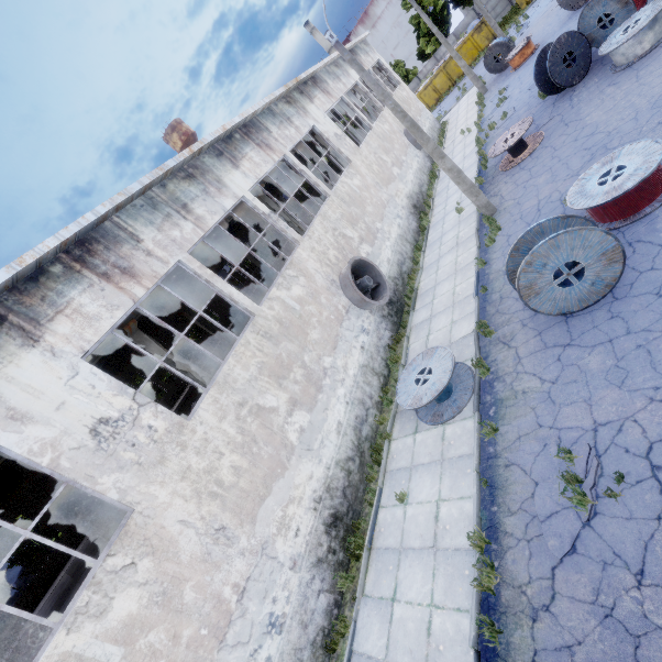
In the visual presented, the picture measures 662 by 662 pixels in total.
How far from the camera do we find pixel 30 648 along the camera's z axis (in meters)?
11.9

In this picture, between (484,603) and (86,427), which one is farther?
(86,427)

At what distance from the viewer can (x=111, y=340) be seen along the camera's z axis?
10566mm

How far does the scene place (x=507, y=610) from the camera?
5.73 metres

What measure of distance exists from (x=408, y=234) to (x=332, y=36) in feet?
31.2

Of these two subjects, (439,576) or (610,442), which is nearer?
(610,442)

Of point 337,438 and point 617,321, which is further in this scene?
point 337,438

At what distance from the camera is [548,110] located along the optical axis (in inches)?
651

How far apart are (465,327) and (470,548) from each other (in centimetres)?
638

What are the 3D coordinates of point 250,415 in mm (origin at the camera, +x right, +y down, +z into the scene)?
(-2109, 2192, 9100)

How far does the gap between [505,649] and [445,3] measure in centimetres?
5854

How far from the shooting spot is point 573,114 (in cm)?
1434

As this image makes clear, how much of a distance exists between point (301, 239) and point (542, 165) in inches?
384

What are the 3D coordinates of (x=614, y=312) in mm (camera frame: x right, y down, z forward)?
(5987, -380, 7534)

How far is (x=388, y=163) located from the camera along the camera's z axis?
21.7 meters

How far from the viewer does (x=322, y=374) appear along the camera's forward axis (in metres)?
11.2

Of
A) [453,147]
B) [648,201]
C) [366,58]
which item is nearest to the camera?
[648,201]

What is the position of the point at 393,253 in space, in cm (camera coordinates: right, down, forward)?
(301, -377, 1724)

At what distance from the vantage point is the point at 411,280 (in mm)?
16215

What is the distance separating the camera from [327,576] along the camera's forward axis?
850 centimetres

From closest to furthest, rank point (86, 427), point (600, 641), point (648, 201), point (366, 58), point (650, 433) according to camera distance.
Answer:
point (600, 641), point (650, 433), point (86, 427), point (648, 201), point (366, 58)

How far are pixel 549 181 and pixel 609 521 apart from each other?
37.8 ft

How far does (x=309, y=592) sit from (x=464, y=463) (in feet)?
15.3
